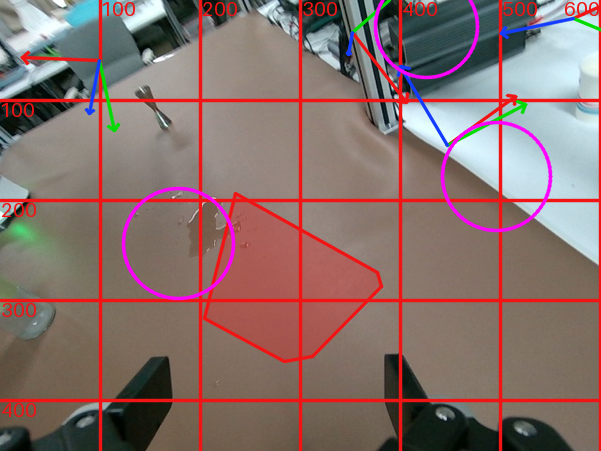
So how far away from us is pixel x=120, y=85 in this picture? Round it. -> 151 cm.
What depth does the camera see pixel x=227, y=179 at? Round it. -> 78 cm.
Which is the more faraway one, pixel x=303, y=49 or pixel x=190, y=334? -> Pixel x=303, y=49.
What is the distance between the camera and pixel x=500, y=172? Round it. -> 56 cm.
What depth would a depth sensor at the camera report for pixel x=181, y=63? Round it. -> 141 cm.
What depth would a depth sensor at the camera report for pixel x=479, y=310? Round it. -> 43 cm.
